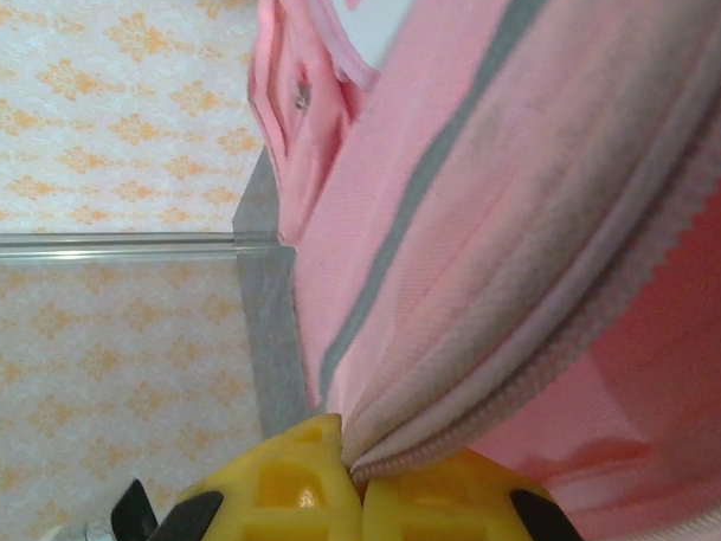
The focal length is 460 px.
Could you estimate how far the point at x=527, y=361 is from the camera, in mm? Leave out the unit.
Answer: 61
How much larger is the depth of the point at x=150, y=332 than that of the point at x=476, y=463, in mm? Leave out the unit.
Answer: 694
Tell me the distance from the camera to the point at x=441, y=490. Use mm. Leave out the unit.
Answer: 68
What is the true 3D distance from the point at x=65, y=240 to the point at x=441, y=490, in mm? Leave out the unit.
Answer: 831
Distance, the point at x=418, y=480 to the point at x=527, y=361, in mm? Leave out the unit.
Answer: 25
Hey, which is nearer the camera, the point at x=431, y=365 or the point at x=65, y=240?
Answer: point at x=431, y=365
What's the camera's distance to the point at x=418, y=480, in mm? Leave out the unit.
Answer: 70
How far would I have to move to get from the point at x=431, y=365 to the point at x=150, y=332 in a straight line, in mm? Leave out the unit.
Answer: 791
